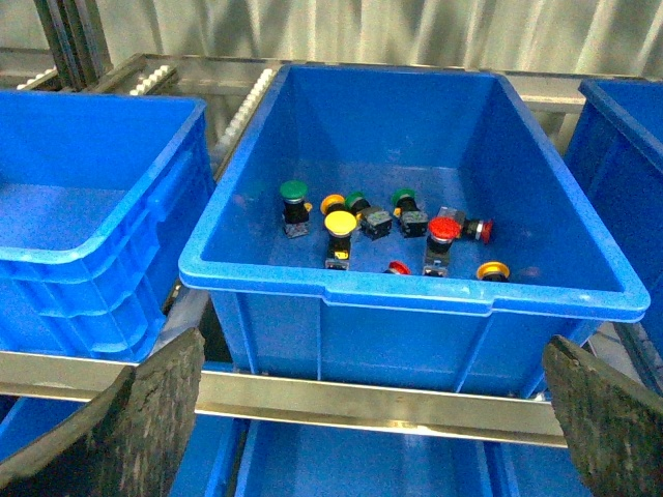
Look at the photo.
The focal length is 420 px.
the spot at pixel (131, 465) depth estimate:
72 mm.
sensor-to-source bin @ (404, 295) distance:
302 mm.
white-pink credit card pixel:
Not in this picture.
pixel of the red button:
(443, 230)
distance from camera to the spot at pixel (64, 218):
635 mm.
